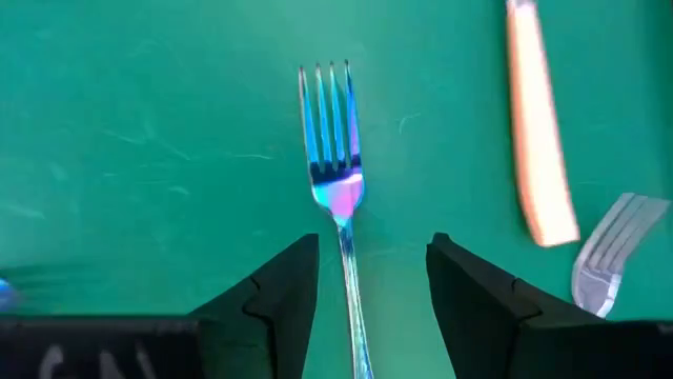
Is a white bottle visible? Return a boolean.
false
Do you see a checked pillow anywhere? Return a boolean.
false
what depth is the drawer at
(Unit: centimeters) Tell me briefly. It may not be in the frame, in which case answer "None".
None
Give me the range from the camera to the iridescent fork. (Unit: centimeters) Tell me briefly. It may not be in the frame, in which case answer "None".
The estimated depth of the iridescent fork from the camera is 15.9 cm.
